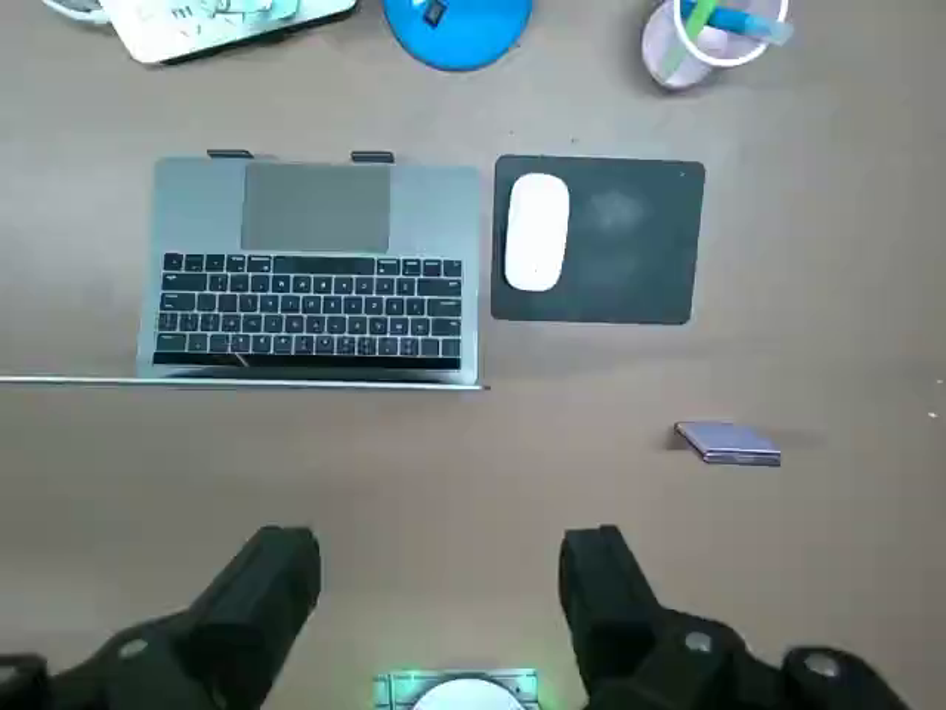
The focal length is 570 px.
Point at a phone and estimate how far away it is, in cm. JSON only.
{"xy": [727, 441], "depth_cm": 55.3}
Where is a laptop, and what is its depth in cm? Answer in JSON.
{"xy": [312, 266], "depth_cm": 52.5}
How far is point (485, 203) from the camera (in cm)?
56.8
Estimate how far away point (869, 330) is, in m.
0.60
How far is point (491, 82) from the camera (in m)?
0.54
